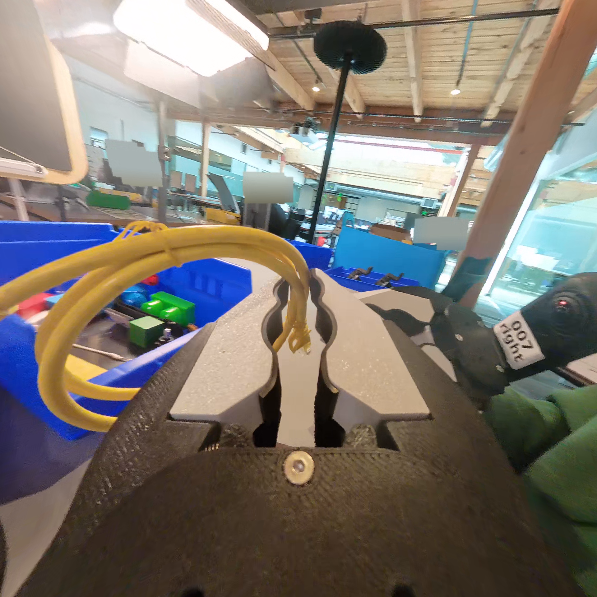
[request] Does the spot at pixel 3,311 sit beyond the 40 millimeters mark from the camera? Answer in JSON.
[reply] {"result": true}
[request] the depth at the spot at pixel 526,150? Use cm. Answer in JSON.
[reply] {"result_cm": 129.1}
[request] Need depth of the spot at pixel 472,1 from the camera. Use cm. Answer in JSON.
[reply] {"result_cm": 262.5}
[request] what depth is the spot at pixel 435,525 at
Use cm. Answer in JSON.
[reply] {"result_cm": 4.3}
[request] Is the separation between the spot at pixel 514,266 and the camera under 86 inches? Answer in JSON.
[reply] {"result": false}
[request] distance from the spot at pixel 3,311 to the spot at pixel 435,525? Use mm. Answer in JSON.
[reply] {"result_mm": 130}
